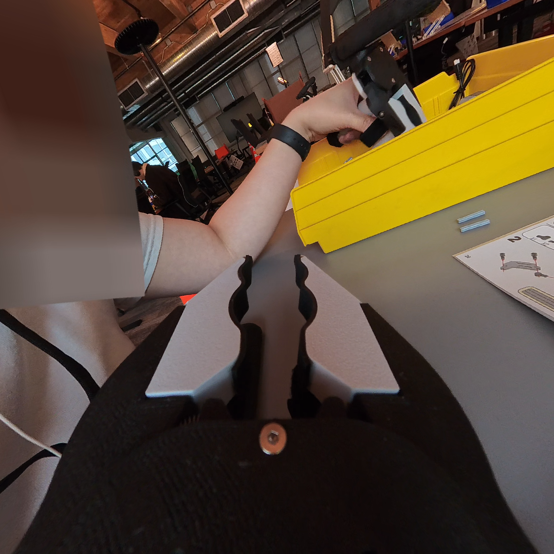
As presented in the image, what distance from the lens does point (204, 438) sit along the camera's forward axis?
0.050 m

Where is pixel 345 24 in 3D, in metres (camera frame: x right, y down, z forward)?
(1.452, -5.330, 4.904)

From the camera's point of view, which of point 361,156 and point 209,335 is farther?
point 361,156

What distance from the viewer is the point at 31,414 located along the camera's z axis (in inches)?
7.31

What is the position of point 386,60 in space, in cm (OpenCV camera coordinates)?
(13.7, -27.2, 29.2)

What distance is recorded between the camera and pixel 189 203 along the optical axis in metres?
3.092

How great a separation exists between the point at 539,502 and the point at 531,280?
0.132 metres

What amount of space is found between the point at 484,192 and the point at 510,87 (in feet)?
0.313

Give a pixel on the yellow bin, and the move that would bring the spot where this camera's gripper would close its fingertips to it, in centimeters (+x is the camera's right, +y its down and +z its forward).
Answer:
[419,192], offset (15.9, -8.0, 10.3)

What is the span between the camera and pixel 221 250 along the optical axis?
36.7 centimetres

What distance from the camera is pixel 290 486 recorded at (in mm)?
43

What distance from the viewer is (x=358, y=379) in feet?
0.217

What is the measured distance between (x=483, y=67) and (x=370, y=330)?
0.449 meters

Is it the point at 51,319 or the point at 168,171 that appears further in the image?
the point at 168,171

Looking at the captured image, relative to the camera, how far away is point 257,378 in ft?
0.687

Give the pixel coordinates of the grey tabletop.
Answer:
(419, 344)

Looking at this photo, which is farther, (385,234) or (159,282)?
(159,282)

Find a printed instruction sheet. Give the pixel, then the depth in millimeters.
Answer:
[515, 269], 175 millimeters

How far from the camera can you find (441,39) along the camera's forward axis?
2234 mm

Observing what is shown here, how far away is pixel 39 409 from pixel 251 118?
3397 mm
